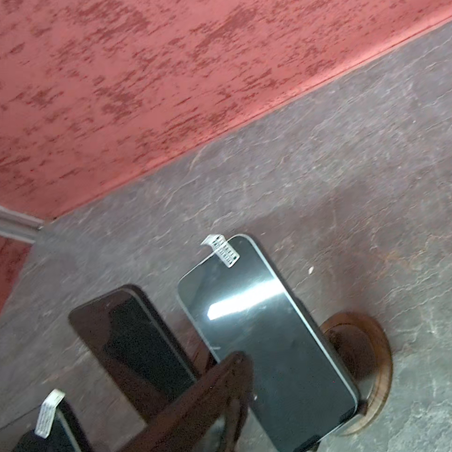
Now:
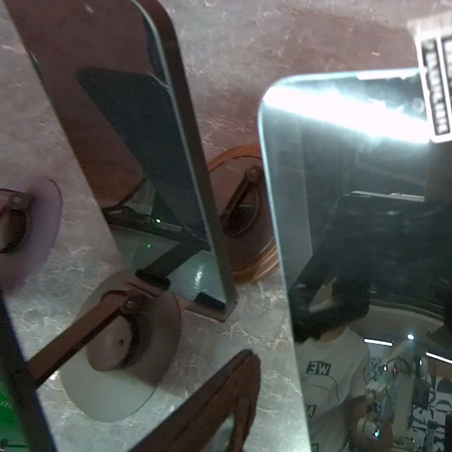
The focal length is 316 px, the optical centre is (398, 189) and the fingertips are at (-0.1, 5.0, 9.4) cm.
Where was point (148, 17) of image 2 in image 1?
[133, 292]
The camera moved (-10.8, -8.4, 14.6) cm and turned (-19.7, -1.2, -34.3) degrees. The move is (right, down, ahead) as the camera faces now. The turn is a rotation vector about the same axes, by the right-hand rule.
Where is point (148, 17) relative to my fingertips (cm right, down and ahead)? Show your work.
Match in image 1: (133, 292)
Lens distortion: small
With the camera's turn undone = (133, 292) rotated by (19.7, 1.2, 34.3) degrees = (155, 20)
Parallax in x = 155 - 148 = 7 px, too small to triangulate
Depth ≈ 10.1 cm
Right of the camera ≈ -8.0 cm
Down from the camera ≈ -5.2 cm
Offset = (right, down, depth) - fingertips = (-8.0, -5.2, 10.1) - (-0.1, 5.0, 9.4) = (-7.9, -10.2, 0.7) cm
If I closed now, would that point be between the fingertips? no
